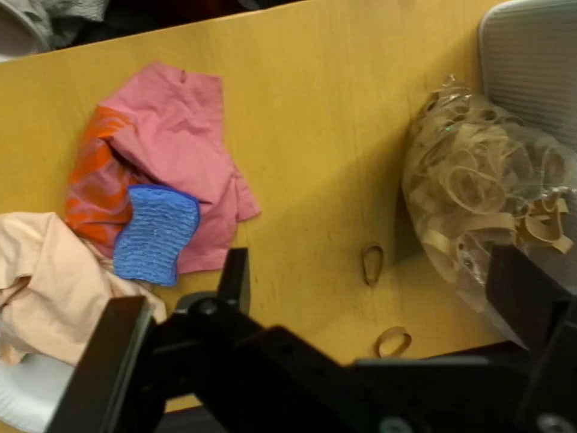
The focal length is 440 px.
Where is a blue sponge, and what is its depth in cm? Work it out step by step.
Pixel: (157, 234)
Opposite edges: (124, 227), (188, 242)
Size in pixels = √((188 − 124)² + (242 − 227)²) = 66 px
Actual size ≈ 6.2 cm
Depth = focal length × actual size / size in pixels = 440 × 6.2 / 66 = 41.3 cm
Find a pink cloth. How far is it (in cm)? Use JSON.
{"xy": [178, 138], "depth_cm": 44.4}
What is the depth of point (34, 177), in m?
0.475
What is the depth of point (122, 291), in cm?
45.4
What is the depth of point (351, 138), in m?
0.491
